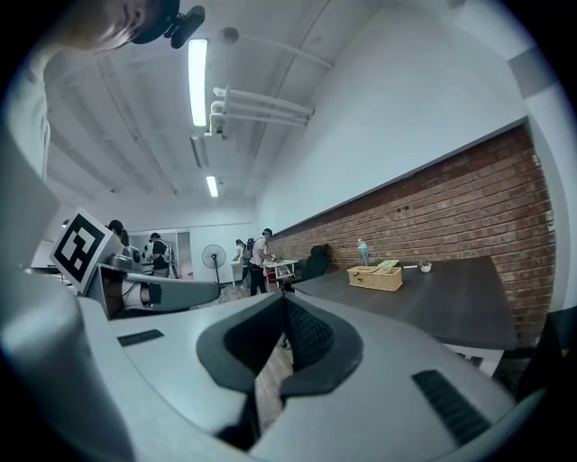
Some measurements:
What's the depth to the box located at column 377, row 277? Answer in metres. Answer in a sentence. The depth is 0.64 meters.
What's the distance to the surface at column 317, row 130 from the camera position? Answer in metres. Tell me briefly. Close to 1.56 meters.
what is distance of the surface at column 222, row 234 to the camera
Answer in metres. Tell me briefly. Estimated at 4.53 meters.
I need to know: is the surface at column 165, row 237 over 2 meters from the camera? Yes
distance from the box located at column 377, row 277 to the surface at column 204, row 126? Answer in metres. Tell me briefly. Looks like 2.56 meters.
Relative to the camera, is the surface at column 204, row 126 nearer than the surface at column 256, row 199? Yes
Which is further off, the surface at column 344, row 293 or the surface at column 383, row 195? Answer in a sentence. The surface at column 383, row 195 is the more distant one.
